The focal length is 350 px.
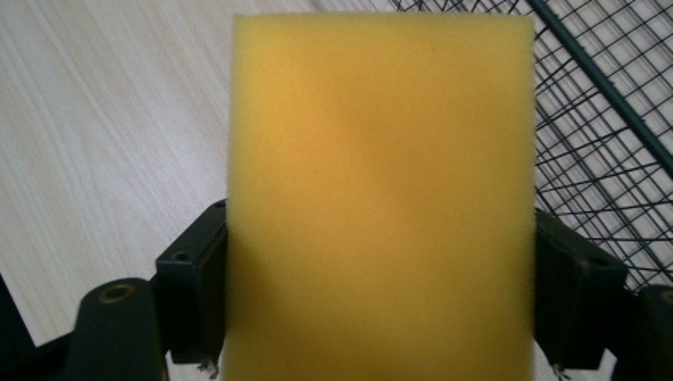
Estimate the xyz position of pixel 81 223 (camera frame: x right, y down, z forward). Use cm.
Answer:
(-13.4, 1.7, 18.0)

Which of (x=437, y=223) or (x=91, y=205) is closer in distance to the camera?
(x=437, y=223)

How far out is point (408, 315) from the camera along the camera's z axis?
0.07 metres

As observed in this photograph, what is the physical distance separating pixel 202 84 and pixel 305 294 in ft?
0.51

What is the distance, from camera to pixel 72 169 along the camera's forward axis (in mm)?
185

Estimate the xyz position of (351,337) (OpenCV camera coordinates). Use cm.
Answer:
(0.3, 3.1, 7.3)

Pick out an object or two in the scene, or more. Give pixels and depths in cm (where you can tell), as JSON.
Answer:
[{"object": "basket mesh", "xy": [603, 126]}, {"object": "yellow sponge", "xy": [380, 197], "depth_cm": 7.2}]

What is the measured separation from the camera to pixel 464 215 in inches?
2.85

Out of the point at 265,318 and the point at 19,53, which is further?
the point at 19,53

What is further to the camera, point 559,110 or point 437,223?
point 559,110

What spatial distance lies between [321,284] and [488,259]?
0.04 metres

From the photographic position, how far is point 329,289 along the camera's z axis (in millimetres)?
73

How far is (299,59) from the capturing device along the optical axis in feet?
0.23

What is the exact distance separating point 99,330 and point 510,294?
0.08m

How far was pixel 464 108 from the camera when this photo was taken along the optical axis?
0.07 m

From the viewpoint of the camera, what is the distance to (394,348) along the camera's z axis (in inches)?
2.87

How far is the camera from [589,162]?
0.18 meters
